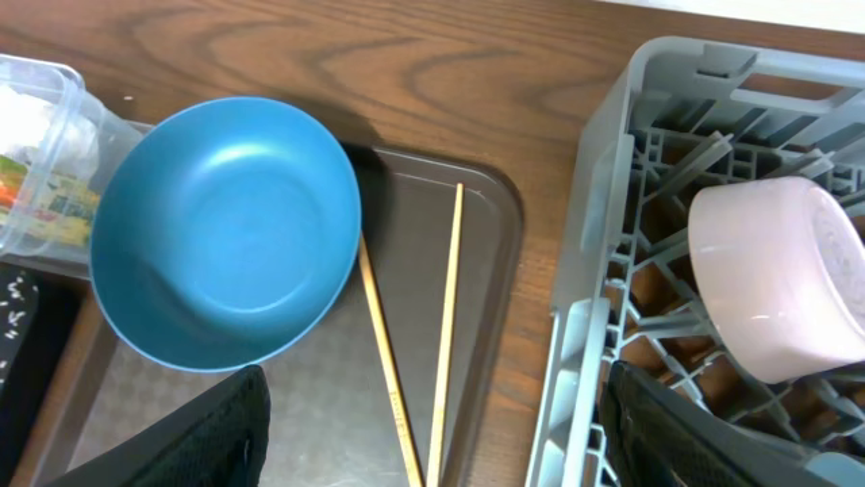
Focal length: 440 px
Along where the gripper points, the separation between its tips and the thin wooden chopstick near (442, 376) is 18 cm.
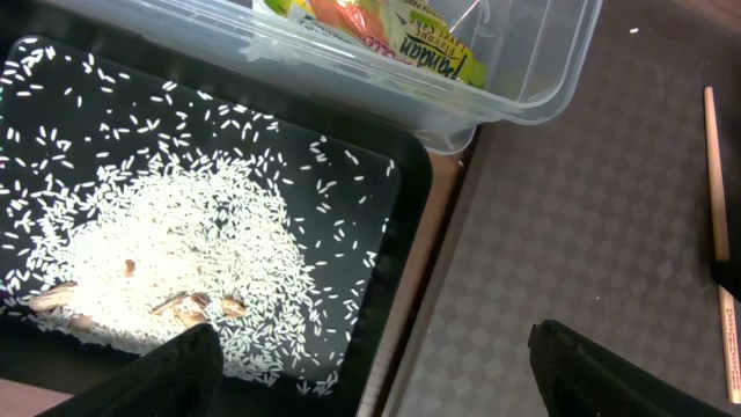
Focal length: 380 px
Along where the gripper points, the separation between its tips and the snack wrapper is 18 cm.
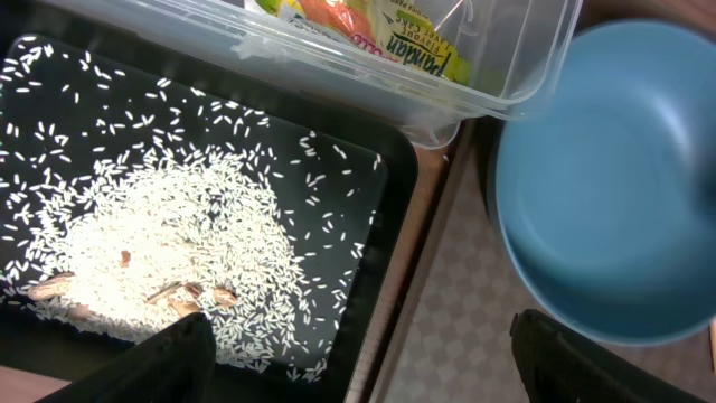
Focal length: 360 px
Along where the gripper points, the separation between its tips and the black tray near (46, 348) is 8 cm.
